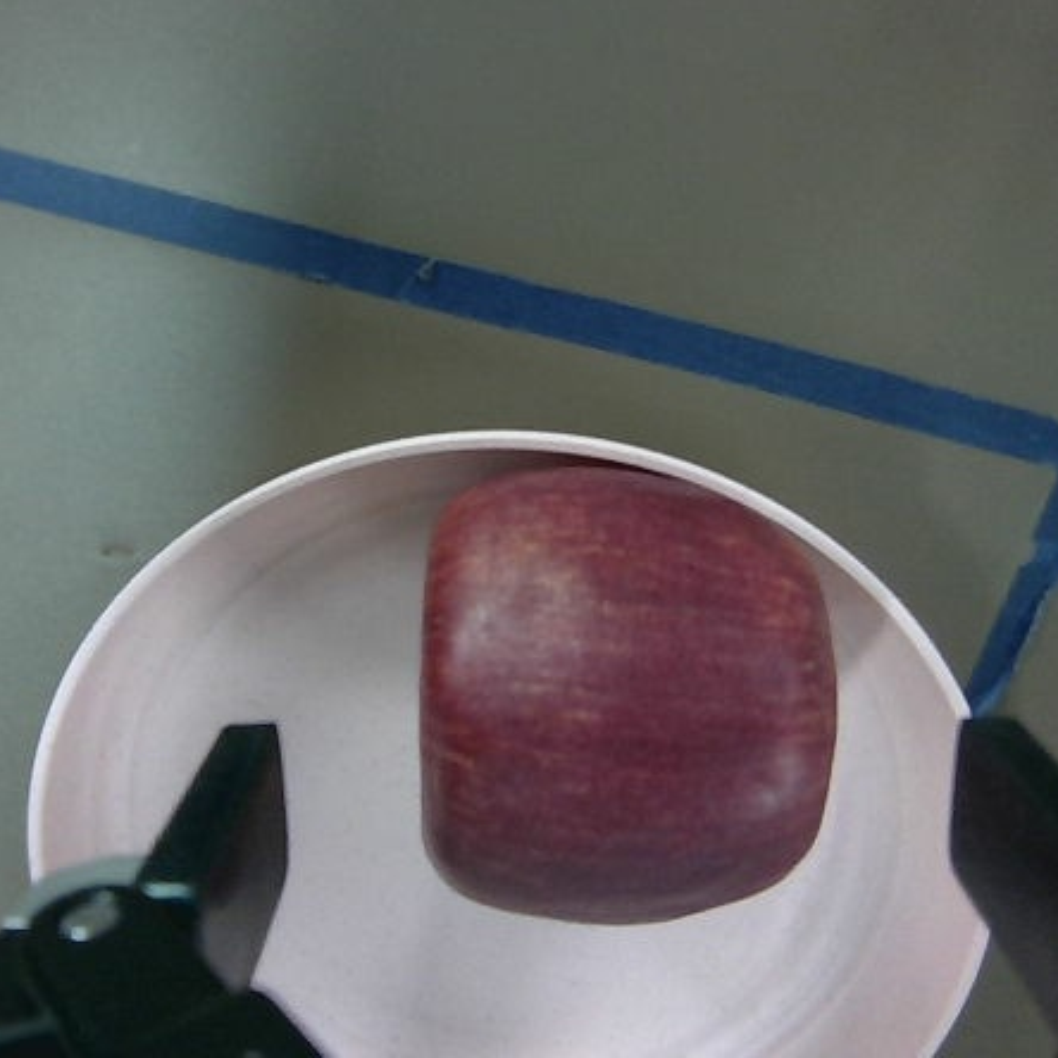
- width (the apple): 6.2 centimeters
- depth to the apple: 15.9 centimeters
